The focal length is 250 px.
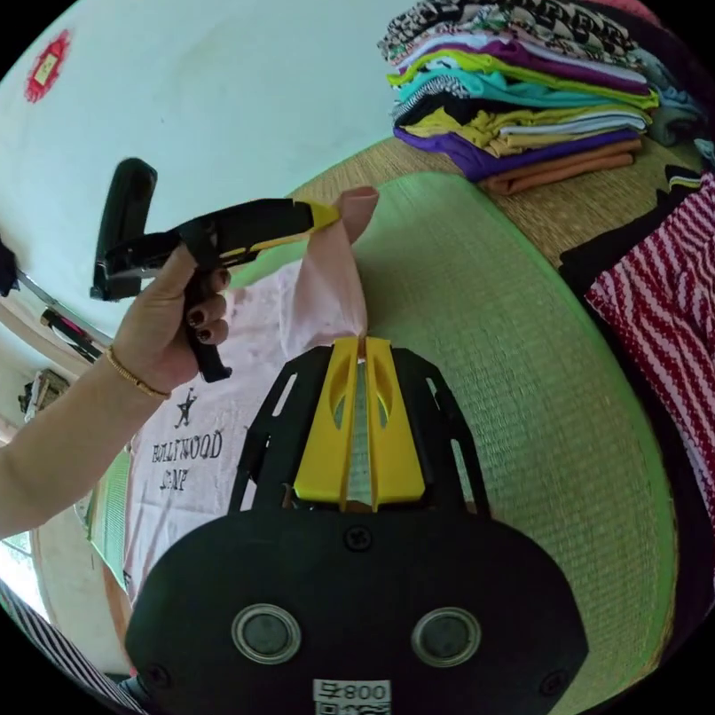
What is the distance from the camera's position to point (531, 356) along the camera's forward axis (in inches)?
6.86

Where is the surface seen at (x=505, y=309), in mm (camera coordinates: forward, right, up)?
(202, 135, 43)

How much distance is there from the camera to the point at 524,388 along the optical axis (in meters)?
0.168

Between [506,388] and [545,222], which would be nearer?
[506,388]

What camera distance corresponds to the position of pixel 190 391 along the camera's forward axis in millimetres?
435

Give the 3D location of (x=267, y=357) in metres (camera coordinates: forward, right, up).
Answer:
(0.341, -0.128, 0.000)

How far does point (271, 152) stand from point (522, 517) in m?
0.886

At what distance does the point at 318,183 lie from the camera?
58.7 cm

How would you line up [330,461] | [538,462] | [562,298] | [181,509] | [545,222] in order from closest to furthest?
[330,461] → [538,462] → [562,298] → [545,222] → [181,509]

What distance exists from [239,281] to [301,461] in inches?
22.14

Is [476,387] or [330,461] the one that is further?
[476,387]

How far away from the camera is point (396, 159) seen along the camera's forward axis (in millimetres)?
450

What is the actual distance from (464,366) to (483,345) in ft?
0.083

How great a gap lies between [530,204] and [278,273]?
0.416 metres

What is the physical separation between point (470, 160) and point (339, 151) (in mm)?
513

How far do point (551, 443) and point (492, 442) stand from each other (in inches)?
1.77

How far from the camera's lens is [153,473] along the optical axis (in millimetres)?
402

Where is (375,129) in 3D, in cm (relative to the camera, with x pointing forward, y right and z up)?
(52.0, 4.9, 63.4)

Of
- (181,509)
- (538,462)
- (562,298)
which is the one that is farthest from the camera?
(181,509)

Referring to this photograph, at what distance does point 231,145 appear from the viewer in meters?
0.497

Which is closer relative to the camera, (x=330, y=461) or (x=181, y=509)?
(x=330, y=461)

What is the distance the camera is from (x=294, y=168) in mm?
599

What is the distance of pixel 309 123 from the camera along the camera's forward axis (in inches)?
19.18
